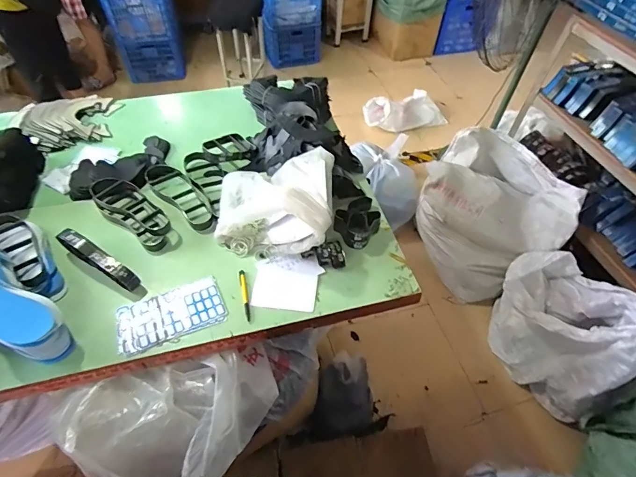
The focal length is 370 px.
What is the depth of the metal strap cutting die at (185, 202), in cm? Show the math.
Edges: (150, 166), (214, 224)
Real size across the line of sight ≈ 25.1 cm
Apparent size = sqrt((214 - 150)^2 + (224 - 166)^2) = 86 px
Distance from the camera = focal length * real size / apparent size = 370 * 25.1 / 86 = 108.0 cm
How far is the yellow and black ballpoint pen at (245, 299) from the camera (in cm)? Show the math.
Edges: (241, 270), (250, 321)
Real size across the line of sight ≈ 12.7 cm
Apparent size = sqrt((250 - 241)^2 + (321 - 270)^2) = 52 px
Distance from the camera = focal length * real size / apparent size = 370 * 12.7 / 52 = 90.4 cm
